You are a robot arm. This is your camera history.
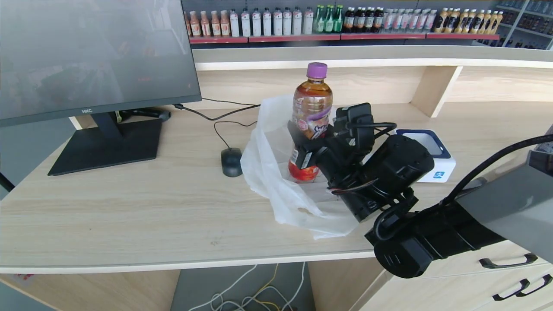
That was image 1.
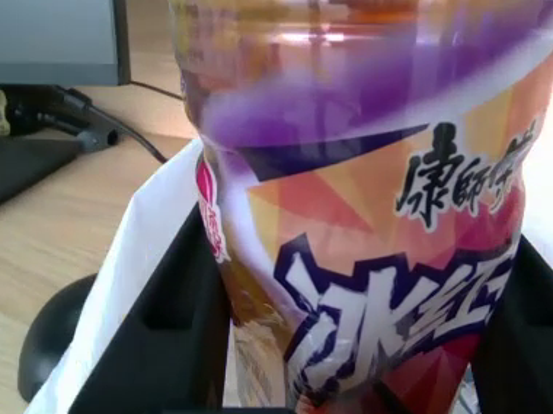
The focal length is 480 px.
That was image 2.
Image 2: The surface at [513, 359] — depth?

7 cm

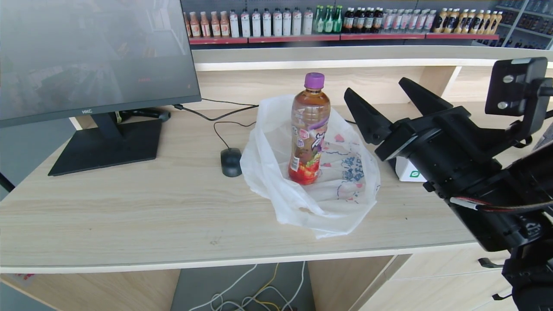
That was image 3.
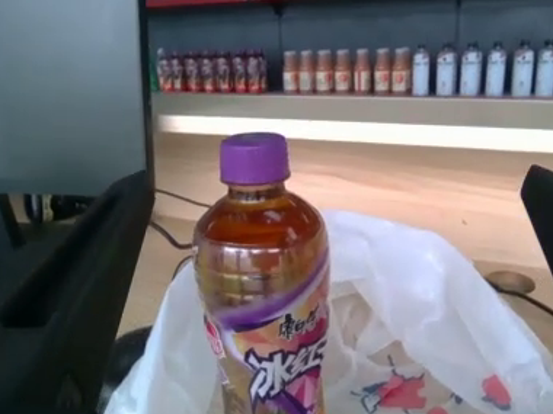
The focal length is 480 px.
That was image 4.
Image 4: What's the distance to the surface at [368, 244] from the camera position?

38 cm

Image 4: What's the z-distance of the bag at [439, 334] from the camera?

36 cm

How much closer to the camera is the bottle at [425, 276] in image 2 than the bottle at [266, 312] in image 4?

14 cm

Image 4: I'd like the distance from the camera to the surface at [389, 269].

37 cm

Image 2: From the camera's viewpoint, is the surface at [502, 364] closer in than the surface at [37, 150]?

yes

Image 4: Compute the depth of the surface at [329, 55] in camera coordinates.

186 cm

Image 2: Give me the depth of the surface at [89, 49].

36 cm

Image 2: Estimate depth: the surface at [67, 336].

24 cm

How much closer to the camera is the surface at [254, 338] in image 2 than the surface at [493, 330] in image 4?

25 cm

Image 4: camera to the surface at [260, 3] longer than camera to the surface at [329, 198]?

yes

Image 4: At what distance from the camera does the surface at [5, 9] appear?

52 cm

